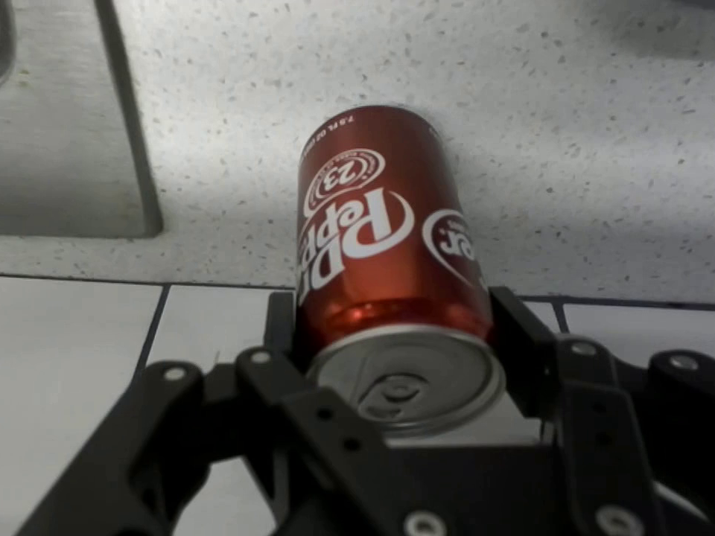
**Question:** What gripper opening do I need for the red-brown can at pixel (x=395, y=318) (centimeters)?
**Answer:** around 5.1 cm

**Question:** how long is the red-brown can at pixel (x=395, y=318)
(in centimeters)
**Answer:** around 11.3 cm

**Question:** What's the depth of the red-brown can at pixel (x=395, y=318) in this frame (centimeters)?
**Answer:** around 13.3 cm

